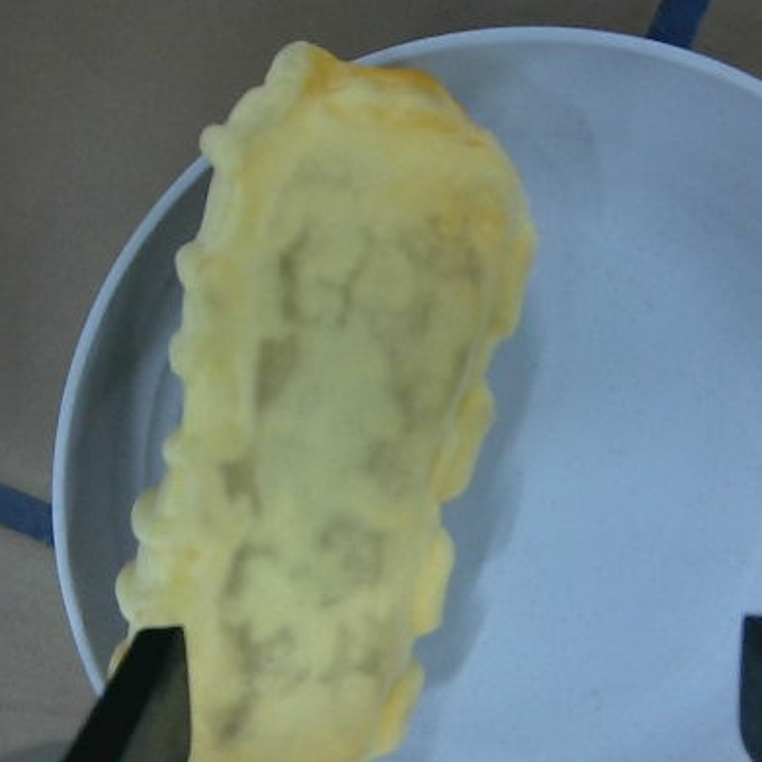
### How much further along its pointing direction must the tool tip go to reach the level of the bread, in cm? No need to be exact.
1cm

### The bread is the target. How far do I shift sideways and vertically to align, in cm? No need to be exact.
left 2cm / up 3cm

